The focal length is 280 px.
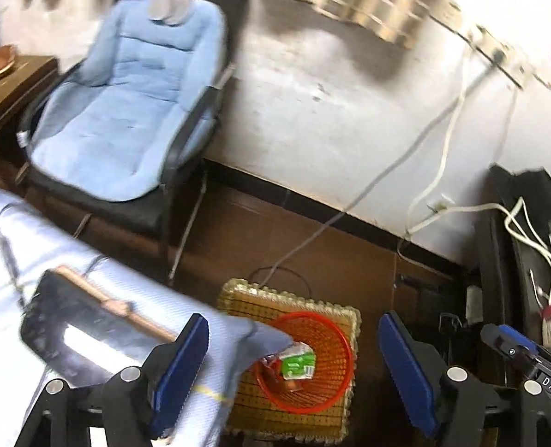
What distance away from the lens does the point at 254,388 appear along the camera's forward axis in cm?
63.4

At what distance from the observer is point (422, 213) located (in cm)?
107.7

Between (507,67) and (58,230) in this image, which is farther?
(507,67)

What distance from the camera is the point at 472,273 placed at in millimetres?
977

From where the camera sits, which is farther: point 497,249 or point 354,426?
point 354,426

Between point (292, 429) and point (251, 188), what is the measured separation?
96.0cm

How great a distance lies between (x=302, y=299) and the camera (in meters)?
0.816

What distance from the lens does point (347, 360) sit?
0.540 meters

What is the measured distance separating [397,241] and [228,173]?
0.834 metres

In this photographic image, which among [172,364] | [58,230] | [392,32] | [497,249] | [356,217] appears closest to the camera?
[172,364]

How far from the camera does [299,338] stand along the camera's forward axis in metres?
0.659

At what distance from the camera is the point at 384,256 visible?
130.3 cm

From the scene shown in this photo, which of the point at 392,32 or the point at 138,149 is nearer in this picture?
the point at 392,32

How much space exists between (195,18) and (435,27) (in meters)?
0.611

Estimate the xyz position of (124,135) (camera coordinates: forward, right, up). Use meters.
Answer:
(0.692, -0.422, 0.251)

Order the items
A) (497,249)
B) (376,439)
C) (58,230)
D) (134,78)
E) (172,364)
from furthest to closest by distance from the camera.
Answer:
(376,439), (134,78), (497,249), (58,230), (172,364)

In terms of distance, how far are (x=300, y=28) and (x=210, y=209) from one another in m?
0.801

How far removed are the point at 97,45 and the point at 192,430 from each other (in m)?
0.949

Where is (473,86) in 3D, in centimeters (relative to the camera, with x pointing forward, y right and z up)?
(59.2, 54.4, 40.3)

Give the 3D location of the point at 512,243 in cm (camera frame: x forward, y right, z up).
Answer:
(54.5, 60.8, -3.9)

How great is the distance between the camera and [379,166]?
96.2cm

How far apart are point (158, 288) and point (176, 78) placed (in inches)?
27.88

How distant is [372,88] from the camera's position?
73.6 centimetres
